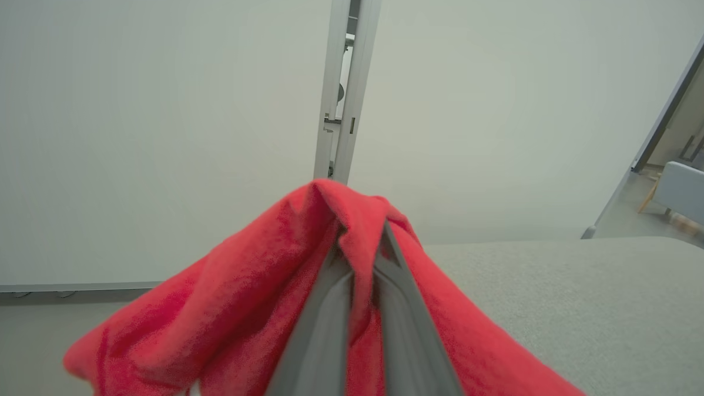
<question>How far back from the lens is the spot at pixel [117, 138]? (Unit: metres) Roughly is fine.</question>
<answer>0.54 m</answer>
<question>More than 0.2 m between the camera and the spot at pixel [560, 44]?</question>
<answer>yes</answer>
<question>For this image, determine the depth of the spot at pixel [657, 56]. (Unit: metres) Roughly is fine.</question>
<answer>0.67 m</answer>
<question>Distance of the spot at pixel [117, 138] relative to the spot at pixel [639, 34]? (Unit: metres) Roughly is fine.</question>
<answer>1.13 m</answer>
<question>How far from the camera would you say the spot at pixel [639, 34] is? (Unit: metres) Roughly is fine.</question>
<answer>0.64 m</answer>
<question>does the spot at pixel [344, 66] sit further than 1 m away from the lens</question>
<answer>no</answer>
<question>How far is the spot at pixel [489, 87] from me, looking through this camera? (Unit: metres) Roughly is fine.</question>
<answer>0.63 m</answer>
